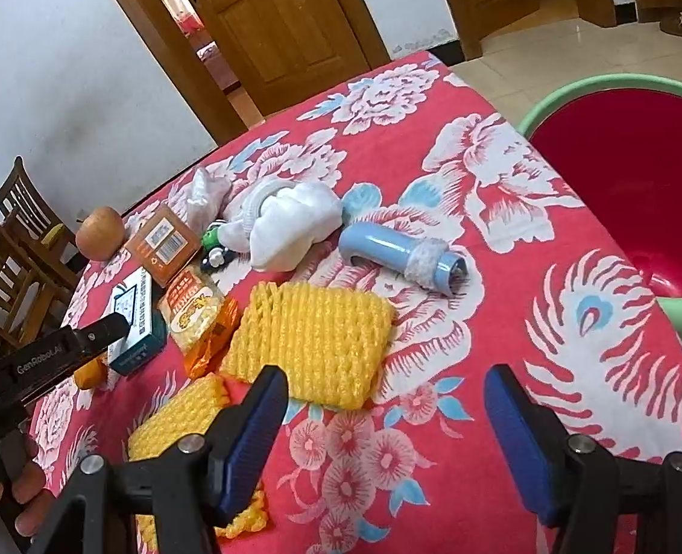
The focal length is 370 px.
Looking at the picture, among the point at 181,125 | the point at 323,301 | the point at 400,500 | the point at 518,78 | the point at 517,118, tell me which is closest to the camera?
the point at 400,500

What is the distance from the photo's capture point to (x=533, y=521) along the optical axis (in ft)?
0.30

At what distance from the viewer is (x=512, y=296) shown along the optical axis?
146 millimetres

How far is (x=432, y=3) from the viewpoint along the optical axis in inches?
52.42

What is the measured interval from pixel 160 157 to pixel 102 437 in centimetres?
199.9

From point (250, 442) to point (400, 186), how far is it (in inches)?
7.20

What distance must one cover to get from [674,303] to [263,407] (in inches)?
7.01

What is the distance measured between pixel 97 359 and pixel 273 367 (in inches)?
9.32

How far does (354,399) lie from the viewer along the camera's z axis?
13.9 cm

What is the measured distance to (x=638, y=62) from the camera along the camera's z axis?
1010mm

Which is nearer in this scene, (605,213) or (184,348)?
(184,348)

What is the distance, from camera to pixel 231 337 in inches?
8.05

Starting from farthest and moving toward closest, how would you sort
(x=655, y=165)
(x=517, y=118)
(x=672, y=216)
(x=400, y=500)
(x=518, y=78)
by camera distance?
(x=518, y=78) → (x=517, y=118) → (x=672, y=216) → (x=655, y=165) → (x=400, y=500)

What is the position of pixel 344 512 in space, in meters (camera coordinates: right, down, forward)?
(-0.001, 0.091, 0.123)

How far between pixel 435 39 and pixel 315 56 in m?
0.67

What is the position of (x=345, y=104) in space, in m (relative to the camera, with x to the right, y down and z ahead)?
(0.001, -0.178, 0.354)

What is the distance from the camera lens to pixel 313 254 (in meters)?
0.22

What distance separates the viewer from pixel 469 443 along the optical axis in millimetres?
119

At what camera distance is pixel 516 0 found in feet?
5.33

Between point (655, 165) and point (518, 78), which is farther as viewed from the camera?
point (518, 78)

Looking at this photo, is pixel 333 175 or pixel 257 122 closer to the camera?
pixel 333 175

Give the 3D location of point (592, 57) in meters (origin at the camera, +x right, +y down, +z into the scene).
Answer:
(1.097, -1.006, 1.160)

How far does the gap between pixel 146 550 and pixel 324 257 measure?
0.673ft
